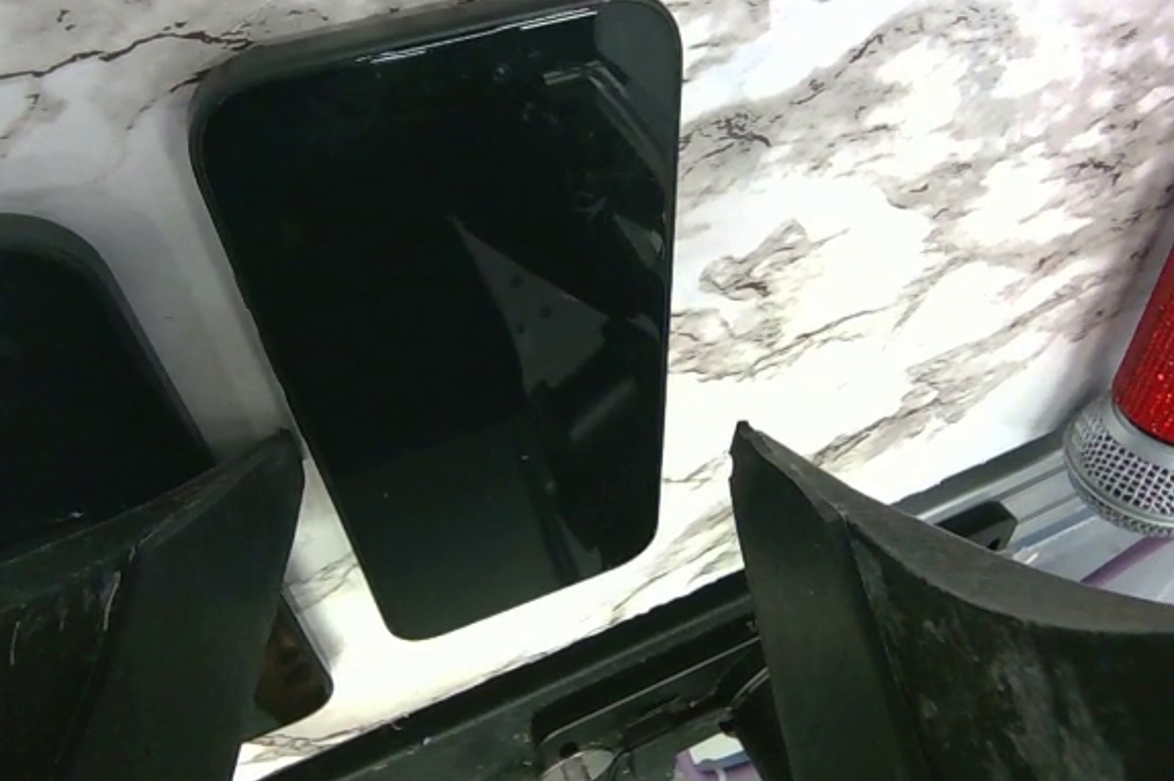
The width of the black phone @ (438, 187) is seventy-one millimetres.
